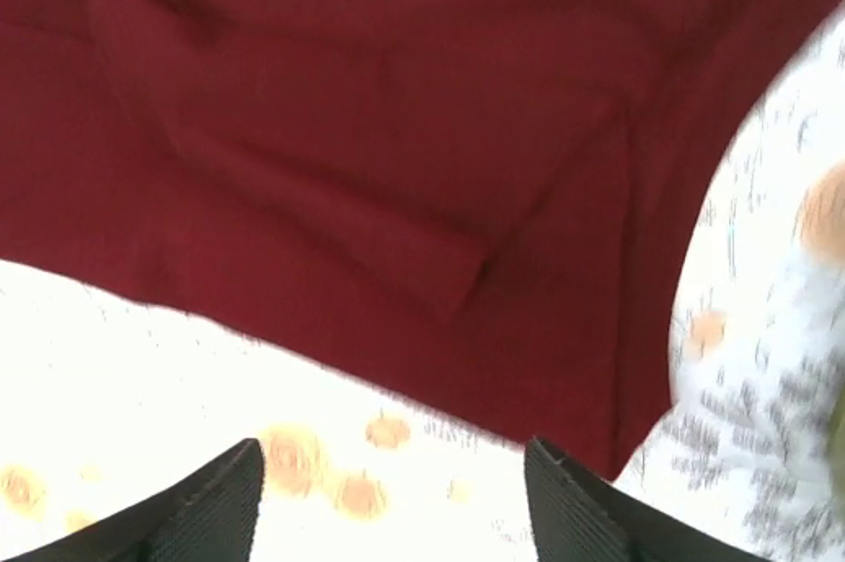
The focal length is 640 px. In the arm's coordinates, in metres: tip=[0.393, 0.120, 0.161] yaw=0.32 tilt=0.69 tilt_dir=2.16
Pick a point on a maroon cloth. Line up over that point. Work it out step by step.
Maroon cloth: pixel (424, 180)
Where the gripper would land: (465, 346)
Error right in the picture ≈ -0.018 m
Error up in the picture ≈ 0.071 m
Picture right, in the arm's axes = (cos(yaw), sin(yaw)) = (cos(0.32), sin(0.32)) = (0.949, 0.315)
Picture up, in the arm's axes = (-sin(yaw), cos(yaw)) = (-0.315, 0.949)
Move = error right × picture right + error up × picture up = -0.018 × (0.949, 0.315) + 0.071 × (-0.315, 0.949) = (-0.039, 0.062) m
Target = tip + move = (0.393, 0.120) + (-0.039, 0.062) = (0.354, 0.182) m
Length of the move = √((-0.039)² + 0.062²) = 0.073 m
Lined up already (within 0.02 m)? 0.073 ≥ 0.02, so no
